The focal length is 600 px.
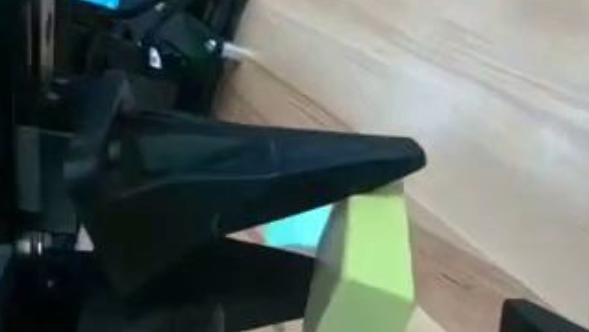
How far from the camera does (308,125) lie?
1.323 feet

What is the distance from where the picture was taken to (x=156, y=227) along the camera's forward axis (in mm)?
124

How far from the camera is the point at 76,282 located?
0.13 m

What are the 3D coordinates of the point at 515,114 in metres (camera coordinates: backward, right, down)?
(-0.288, 0.106, -0.024)

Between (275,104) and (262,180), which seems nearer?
(262,180)

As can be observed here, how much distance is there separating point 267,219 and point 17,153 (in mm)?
52

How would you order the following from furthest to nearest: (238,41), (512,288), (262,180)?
(238,41) → (512,288) → (262,180)

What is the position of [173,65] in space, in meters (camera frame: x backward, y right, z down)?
(-0.478, -0.094, -0.076)

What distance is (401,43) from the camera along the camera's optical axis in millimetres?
349

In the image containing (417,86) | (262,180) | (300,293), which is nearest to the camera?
(262,180)

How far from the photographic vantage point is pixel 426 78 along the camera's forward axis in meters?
0.33

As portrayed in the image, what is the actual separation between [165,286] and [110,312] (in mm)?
14

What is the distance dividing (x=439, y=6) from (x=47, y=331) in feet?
0.88

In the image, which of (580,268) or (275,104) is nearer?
(580,268)

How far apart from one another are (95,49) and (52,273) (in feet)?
1.18

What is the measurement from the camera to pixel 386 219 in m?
0.13

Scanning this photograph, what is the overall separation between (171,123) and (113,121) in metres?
0.01

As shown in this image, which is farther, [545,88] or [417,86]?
[417,86]

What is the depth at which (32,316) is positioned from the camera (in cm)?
13.1

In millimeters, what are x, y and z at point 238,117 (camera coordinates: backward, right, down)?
(-468, -43, -36)

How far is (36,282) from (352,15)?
293 mm

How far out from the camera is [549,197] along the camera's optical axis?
26.8cm

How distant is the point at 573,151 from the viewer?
263 millimetres
